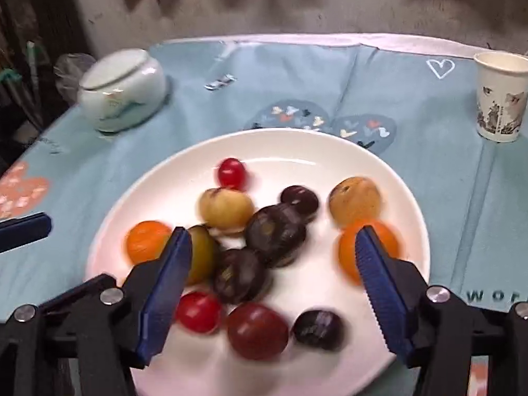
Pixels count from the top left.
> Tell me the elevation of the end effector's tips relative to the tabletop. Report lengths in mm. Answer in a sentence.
The drop is 101 millimetres.
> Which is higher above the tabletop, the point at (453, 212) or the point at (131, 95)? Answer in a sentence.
The point at (131, 95) is higher.
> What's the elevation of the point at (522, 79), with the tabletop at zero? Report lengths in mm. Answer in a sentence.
It's 72 millimetres up.
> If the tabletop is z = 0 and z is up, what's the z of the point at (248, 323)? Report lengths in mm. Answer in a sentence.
It's 41 millimetres up.
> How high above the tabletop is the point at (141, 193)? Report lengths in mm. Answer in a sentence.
Its height is 23 millimetres.
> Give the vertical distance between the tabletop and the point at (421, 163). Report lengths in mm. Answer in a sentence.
Its height is 0 millimetres.
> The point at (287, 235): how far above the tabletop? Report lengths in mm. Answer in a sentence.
It's 30 millimetres up.
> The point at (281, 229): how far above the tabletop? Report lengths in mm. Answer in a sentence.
It's 31 millimetres up.
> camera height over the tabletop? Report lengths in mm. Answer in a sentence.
The camera is at 212 millimetres.
